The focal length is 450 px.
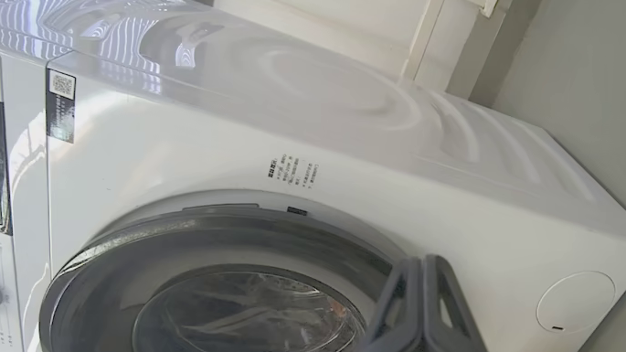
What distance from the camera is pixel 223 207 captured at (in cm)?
38.2

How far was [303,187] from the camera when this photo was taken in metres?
0.390

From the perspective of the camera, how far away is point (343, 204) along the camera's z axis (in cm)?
39.0

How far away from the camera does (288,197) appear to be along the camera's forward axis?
390 mm

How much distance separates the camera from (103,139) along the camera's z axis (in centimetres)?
39.4

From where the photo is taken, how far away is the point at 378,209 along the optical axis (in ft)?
1.285

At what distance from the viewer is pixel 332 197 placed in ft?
1.278

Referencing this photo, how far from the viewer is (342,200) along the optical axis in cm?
39.0

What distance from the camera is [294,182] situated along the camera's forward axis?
389 mm
